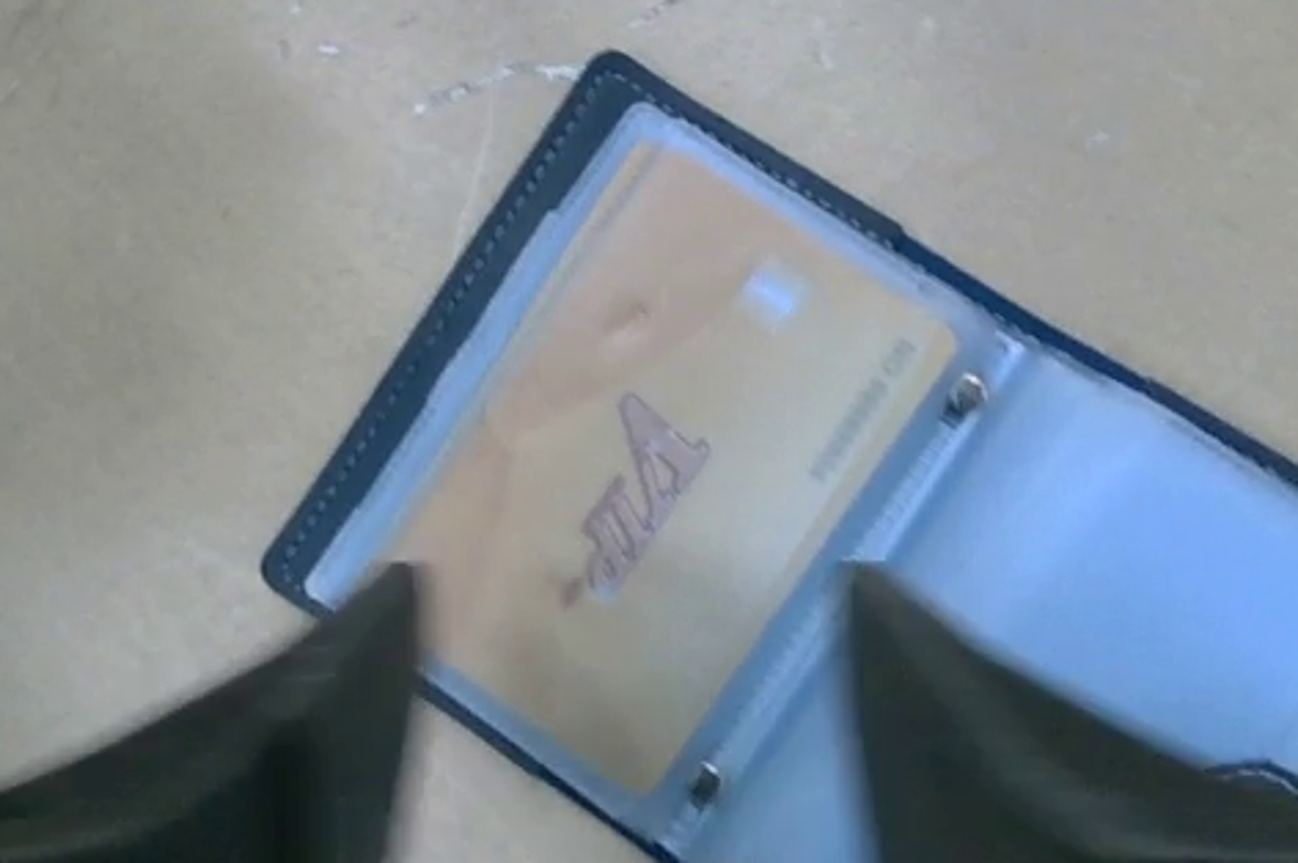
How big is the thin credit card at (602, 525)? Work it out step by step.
True span ~ 8.8 cm
Opposite edges: (489, 689), (807, 233)
Span in pixels = sqrt((807 - 489)**2 + (689 - 233)**2) = 556 px
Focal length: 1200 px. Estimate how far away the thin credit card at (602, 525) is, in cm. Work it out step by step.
Distance from the camera = focal length * true span / span in pixels = 1200 * 8.8 / 556 = 19.0 cm
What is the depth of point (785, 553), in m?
0.182
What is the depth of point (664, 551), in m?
0.184
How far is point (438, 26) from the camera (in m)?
0.203
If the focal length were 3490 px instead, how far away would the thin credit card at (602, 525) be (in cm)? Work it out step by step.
Distance from the camera = focal length * true span / span in pixels = 3490 * 8.8 / 556 = 55.2 cm
